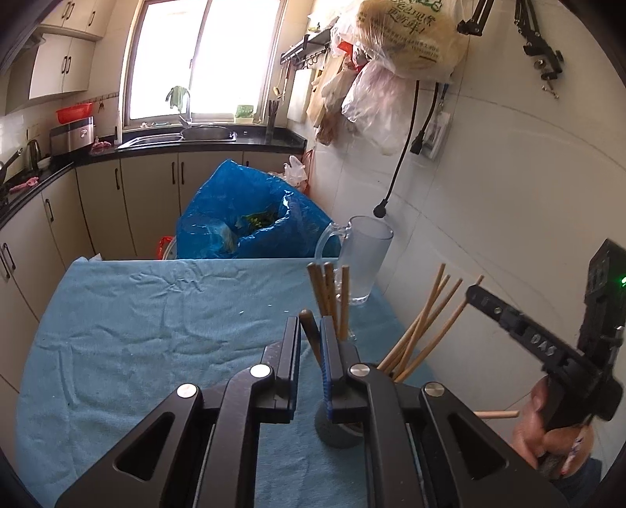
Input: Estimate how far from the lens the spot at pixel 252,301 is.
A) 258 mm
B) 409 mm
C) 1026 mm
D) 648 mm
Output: B
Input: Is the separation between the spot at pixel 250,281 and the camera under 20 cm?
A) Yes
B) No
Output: B
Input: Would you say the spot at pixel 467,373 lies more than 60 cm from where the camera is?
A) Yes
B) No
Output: B
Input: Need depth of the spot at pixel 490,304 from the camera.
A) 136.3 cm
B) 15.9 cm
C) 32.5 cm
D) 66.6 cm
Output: B
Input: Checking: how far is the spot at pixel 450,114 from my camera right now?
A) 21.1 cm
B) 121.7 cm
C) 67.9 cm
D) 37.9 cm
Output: D
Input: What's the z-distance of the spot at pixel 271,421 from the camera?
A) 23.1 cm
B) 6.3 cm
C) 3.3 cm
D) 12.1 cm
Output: B
